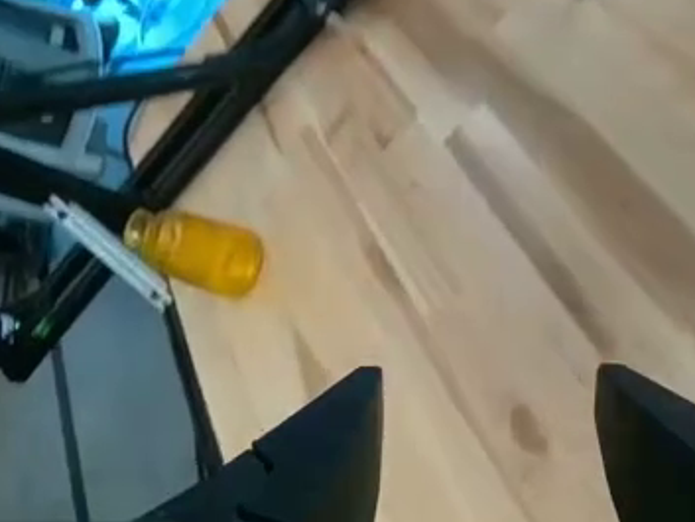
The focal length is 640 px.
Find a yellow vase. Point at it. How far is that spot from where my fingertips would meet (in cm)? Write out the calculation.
Where the fingertips would meet: at (496, 393), depth ≈ 10.9 cm
Yellow vase: at (205, 251), depth ≈ 54.4 cm
Forward = object depth - fingertip depth = 54.4 - 10.9 = 43.5 cm
Right of the fingertips ≈ -20.5 cm
Down from the fingertips ≈ -4.6 cm
Distance = √(forward² + right² + down²) = √(43.5² + (-20.5)² + (-4.6)²) = 48.3 cm
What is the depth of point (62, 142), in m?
0.667
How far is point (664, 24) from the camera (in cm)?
41.7
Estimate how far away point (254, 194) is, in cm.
62.0
